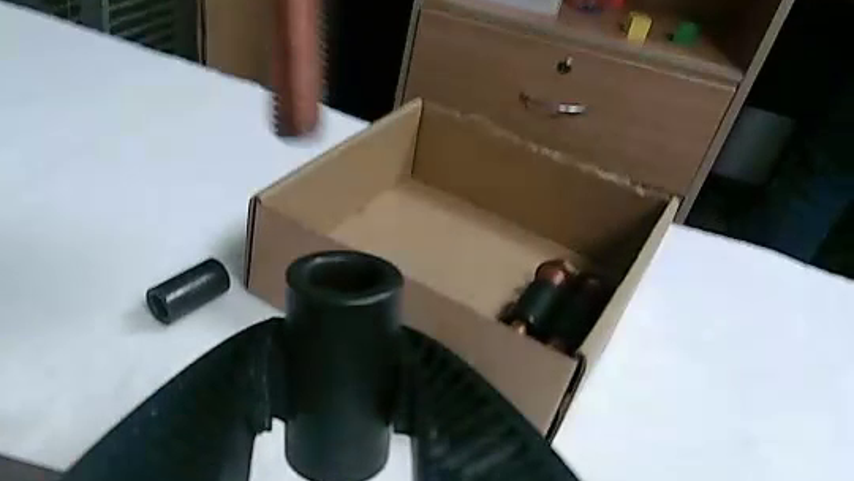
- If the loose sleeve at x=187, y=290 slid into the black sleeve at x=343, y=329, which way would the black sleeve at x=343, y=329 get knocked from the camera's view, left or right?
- Right.
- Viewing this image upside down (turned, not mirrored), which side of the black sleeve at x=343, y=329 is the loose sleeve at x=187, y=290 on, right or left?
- Right.
